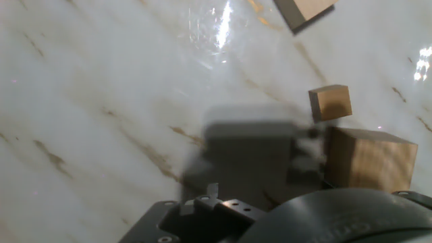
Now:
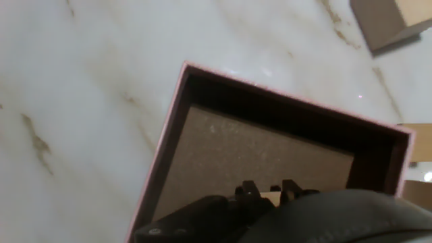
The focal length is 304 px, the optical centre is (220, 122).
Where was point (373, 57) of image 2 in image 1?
[294, 34]
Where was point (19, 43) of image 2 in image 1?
[11, 87]
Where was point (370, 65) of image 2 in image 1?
[292, 42]
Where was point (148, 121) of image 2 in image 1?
[127, 126]
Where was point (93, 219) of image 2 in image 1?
[109, 200]
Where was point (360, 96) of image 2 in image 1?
[287, 71]
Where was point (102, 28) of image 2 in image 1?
[69, 60]
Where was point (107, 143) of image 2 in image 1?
[102, 148]
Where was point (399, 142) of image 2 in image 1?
moved
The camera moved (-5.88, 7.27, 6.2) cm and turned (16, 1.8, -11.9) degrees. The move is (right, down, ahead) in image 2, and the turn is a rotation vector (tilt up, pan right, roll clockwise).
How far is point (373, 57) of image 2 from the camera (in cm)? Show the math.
Match in image 1: (294, 34)
Lens distortion: small
Without the rotation = (294, 34) rotated by (-16, -1.8, 11.9) degrees = (289, 136)
Shift in x = 289 - 373 = -84 px
Pixels from centre = 289 - 220 = 69 px
Depth = (focal length · move right - pixels from centre · move ahead) / shift = (304 · (-5.88) - 69 · 6.2) / (-84) = (-1787.52 - 427.8) / (-84) = -2215.32 / (-84) = 26.4 cm
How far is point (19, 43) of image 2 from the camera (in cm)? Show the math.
Match in image 1: (11, 87)
Lens distortion: small
Without the rotation = (11, 87) rotated by (-16, -1.8, 11.9) degrees = (3, 128)
Shift in y = 128 - 43 = 85 px
Pixels from centre = 128 - 122 = 6 px
Depth = (focal length · move down - pixels from centre · move ahead) / shift = (304 · 7.27 - 6 · 6.2) / 85 = (2210.08 - 37.2) / 85 = 2172.88 / 85 = 25.6 cm
